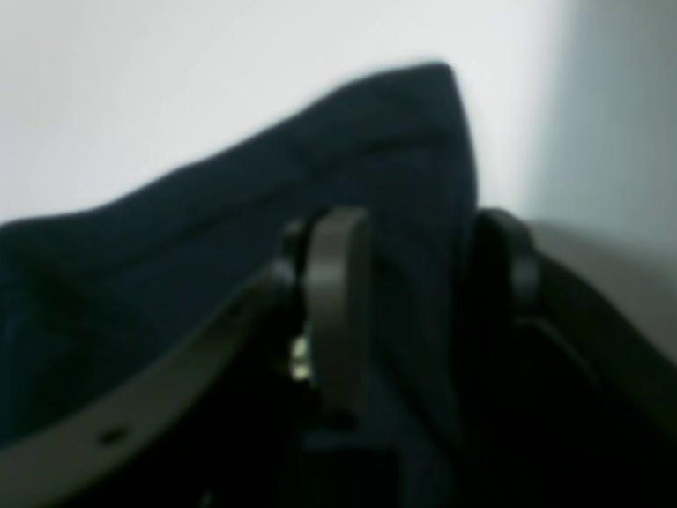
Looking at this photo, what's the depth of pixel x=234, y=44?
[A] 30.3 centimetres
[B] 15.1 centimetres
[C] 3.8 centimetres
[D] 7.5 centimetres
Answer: B
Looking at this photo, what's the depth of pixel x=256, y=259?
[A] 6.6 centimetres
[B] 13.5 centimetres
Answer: B
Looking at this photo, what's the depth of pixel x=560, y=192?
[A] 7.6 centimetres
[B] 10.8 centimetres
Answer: B
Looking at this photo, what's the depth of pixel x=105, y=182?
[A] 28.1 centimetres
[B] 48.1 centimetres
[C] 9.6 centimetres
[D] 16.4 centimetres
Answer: D
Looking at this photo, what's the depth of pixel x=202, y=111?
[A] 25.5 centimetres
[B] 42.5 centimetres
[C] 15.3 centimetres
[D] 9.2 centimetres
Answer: C
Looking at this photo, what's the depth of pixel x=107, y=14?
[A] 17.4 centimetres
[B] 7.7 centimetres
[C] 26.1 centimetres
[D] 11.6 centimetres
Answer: A
